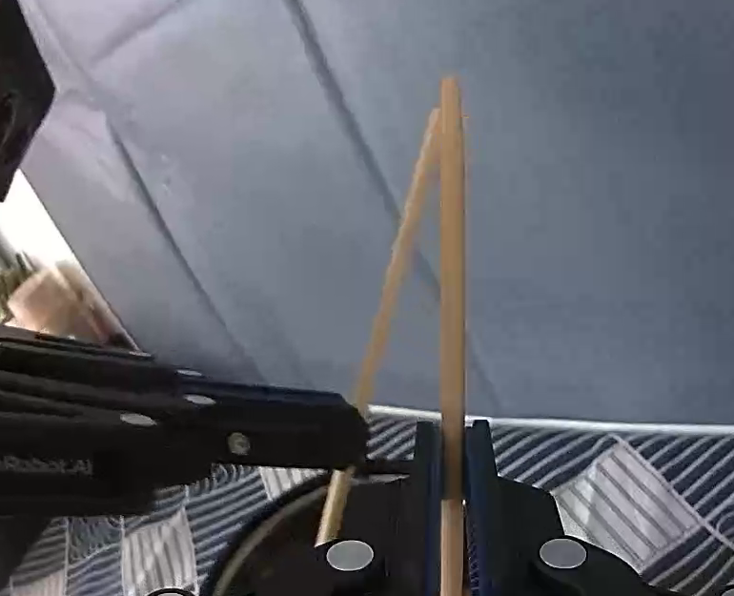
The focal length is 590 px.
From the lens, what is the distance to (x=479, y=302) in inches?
12.44

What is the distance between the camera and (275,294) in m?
0.40

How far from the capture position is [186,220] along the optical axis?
15.42 inches

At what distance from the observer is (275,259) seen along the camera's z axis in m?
0.37

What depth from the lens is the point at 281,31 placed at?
0.837ft

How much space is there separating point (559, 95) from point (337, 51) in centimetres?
10.1

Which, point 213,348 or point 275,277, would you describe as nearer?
point 275,277

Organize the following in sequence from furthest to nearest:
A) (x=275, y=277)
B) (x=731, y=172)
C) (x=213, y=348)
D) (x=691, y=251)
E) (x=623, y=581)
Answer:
1. (x=213, y=348)
2. (x=275, y=277)
3. (x=691, y=251)
4. (x=731, y=172)
5. (x=623, y=581)

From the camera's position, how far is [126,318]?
54.5 cm

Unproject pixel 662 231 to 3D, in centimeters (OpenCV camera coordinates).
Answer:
(12.8, -3.0, 23.3)

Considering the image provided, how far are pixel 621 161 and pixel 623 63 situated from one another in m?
0.04

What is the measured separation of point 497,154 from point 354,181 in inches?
3.17

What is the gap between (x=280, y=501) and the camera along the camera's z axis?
0.19 metres

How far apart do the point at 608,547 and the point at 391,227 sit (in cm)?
20.9

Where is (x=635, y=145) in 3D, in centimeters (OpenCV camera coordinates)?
(10.7, -6.2, 21.4)

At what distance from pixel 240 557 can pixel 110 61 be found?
11.72 inches

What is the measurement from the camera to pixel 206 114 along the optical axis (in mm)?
315

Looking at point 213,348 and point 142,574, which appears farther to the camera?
point 213,348

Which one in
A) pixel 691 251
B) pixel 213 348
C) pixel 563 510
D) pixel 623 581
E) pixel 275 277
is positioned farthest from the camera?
pixel 213 348

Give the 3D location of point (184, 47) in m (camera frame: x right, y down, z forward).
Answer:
(-0.102, -0.134, 0.289)

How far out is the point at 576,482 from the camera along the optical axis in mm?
318

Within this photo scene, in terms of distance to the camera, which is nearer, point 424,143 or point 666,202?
point 666,202

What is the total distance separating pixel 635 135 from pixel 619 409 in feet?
0.59
